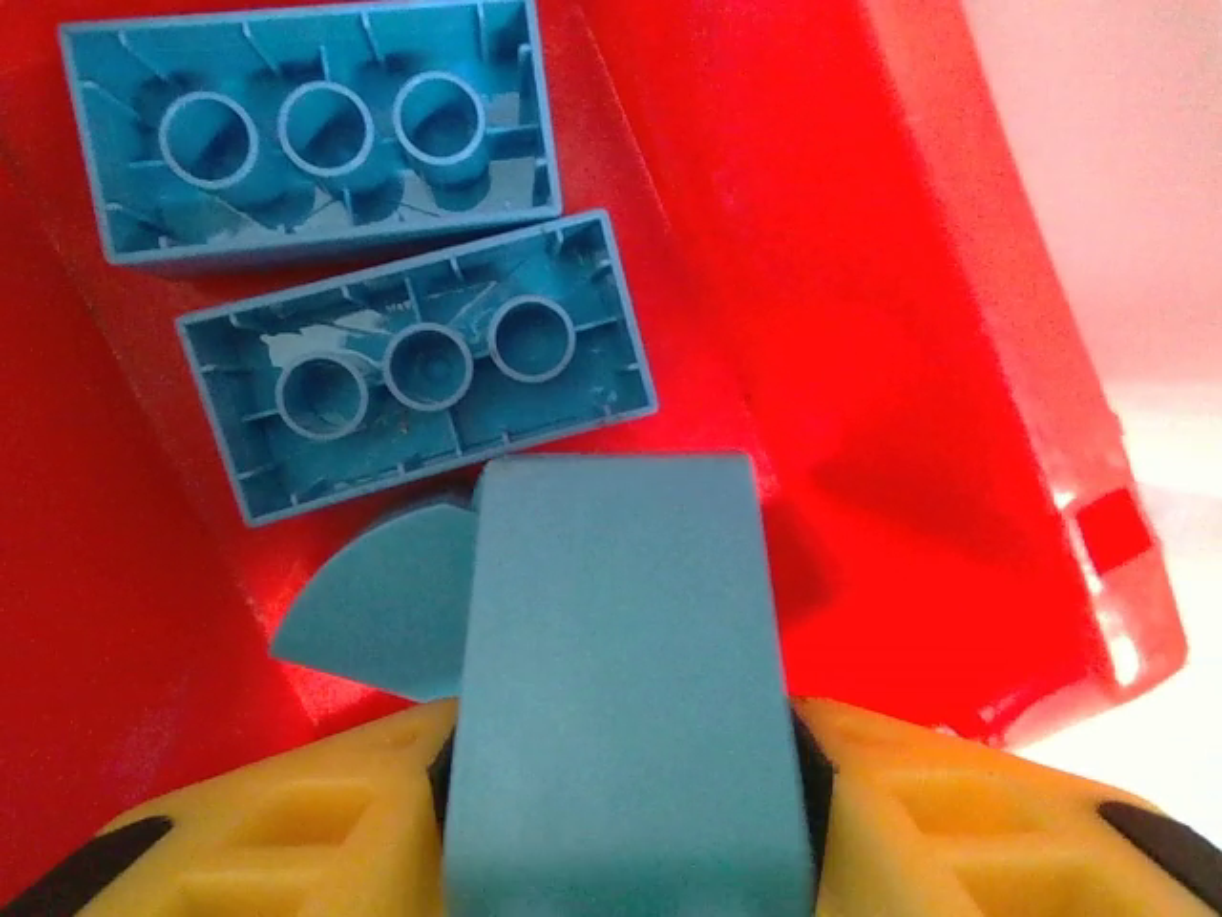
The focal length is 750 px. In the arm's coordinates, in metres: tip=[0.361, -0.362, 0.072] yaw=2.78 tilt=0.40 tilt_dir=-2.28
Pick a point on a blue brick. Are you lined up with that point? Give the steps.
Blue brick: pixel (611, 612)
Where the gripper would land: (631, 732)
Error right in the image ~ -0.004 m
Error up in the image ~ 0.020 m
Image right, in the arm's axes = (cos(yaw), sin(yaw)) = (cos(2.78), sin(2.78)) = (-0.935, 0.354)
Image up, in the arm's axes = (-sin(yaw), cos(yaw)) = (-0.354, -0.935)
Move = error right * image right + error up * image up = -0.004 * (-0.935, 0.354) + 0.020 * (-0.354, -0.935) = (-0.003, -0.020) m
Goal = tip + move = (0.361, -0.362) + (-0.003, -0.020) = (0.358, -0.382) m
Length of the move = sqrt((-0.003)**2 + (-0.020)**2) = 0.02022 m
Lined up (within 0.02 m)? 0.02022 >= 0.02, so no
